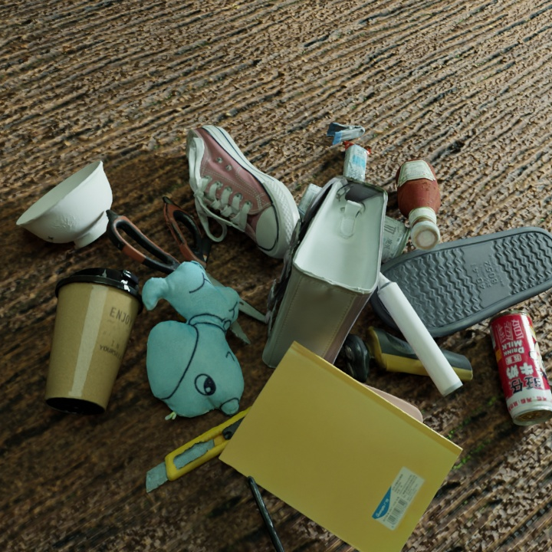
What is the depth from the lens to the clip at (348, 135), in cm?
103.8
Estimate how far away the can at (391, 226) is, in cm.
91.7
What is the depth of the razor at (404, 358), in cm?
83.1
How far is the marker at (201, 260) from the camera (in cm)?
84.2
